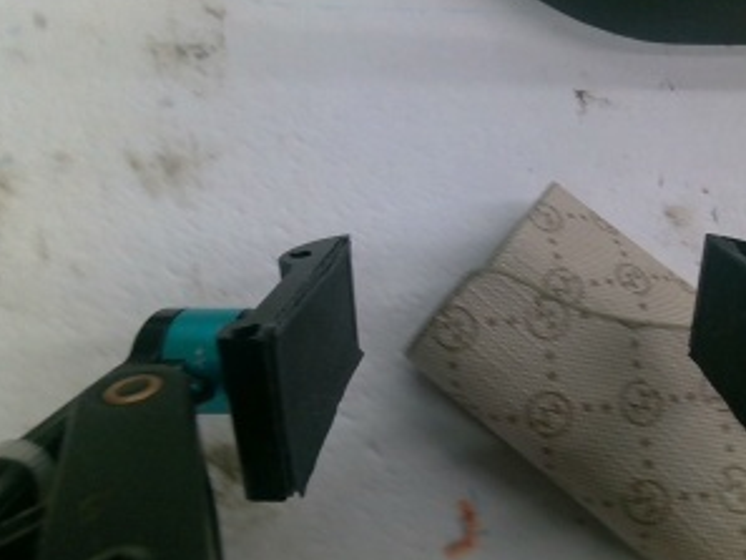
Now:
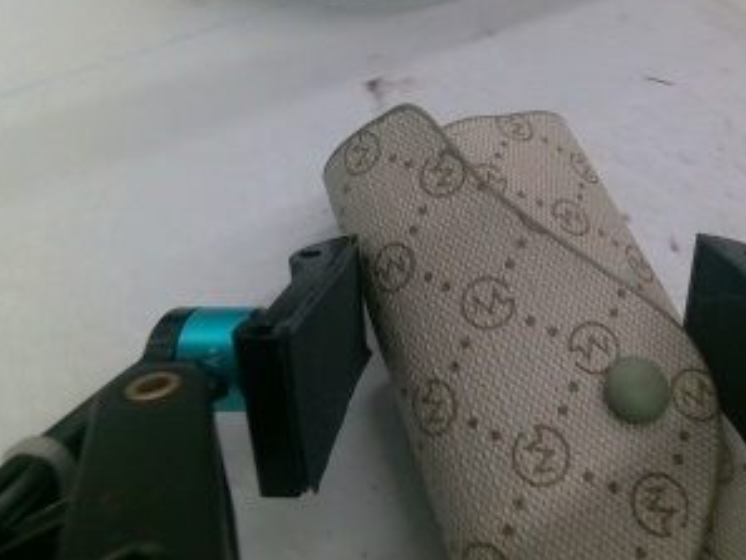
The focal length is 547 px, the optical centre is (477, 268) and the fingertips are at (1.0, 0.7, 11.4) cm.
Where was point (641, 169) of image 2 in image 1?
out of view
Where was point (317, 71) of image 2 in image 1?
[541, 69]
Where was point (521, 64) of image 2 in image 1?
[690, 118]
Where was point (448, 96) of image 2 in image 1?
[633, 122]
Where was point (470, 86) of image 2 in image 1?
[651, 121]
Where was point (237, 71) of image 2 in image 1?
[484, 48]
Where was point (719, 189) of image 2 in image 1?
out of view
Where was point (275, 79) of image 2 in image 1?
[510, 63]
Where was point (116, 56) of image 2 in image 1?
[402, 7]
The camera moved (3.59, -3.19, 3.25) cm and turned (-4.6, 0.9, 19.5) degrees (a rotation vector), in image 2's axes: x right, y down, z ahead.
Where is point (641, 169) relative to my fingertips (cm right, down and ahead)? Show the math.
Same point in image 1: out of view, so can't triangulate
Estimated depth ≈ 14.8 cm
Right of the camera = (x - centre x) · depth / focal length = (641 - 477) · 14.8 / 547 = 4.4 cm
Down from the camera = (y - centre y) · depth / focal length = (169 - 268) · 14.8 / 547 = -2.7 cm
Offset = (right, down, depth) - fingertips = (4.4, -2.7, 14.8) - (1.0, 0.7, 11.4) = (3.4, -3.4, 3.4) cm
Between the fingers? no
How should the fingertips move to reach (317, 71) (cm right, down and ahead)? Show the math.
Same point in image 1: (541, 69)
Lens distortion: small
Corrected for the turn = (541, 69) rotated by (4.6, -0.9, -19.5) degrees = (455, 10)
Parallax in x = 455 - 317 = 138 px
Pixels from centre = 455 - 477 = -22 px
Depth = (focal length · move right - pixels from centre · move ahead) / parallax = (547 · 3.59 - (-22) · 3.25) / 138 = (1963.73 - (-71.5)) / 138 = 2035.23 / 138 = 14.7 cm
Right of the camera = (x - centre x) · depth / focal length = (317 - 477) · 14.7 / 547 = -4.3 cm
Down from the camera = (y - centre y) · depth / focal length = (71 - 268) · 14.7 / 547 = -5.3 cm
Offset = (right, down, depth) - fingertips = (-4.3, -5.3, 14.7) - (1.0, 0.7, 11.4) = (-5.3, -6.0, 3.3) cm
Between the fingers? no
